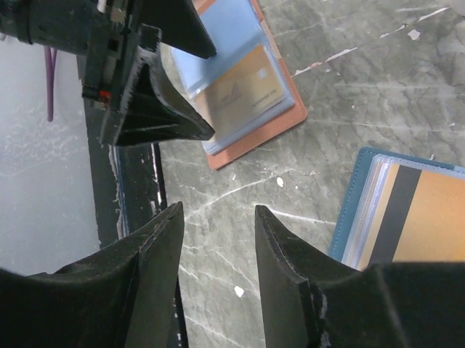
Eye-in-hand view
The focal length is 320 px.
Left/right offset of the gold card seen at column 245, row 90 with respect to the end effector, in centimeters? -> Estimate: 1.9 centimeters to the right.
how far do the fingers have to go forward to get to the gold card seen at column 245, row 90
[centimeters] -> About 14.9 centimeters along the axis.
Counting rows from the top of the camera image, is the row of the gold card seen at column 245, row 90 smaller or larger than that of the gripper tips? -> The row number is smaller for the gold card seen at column 245, row 90.
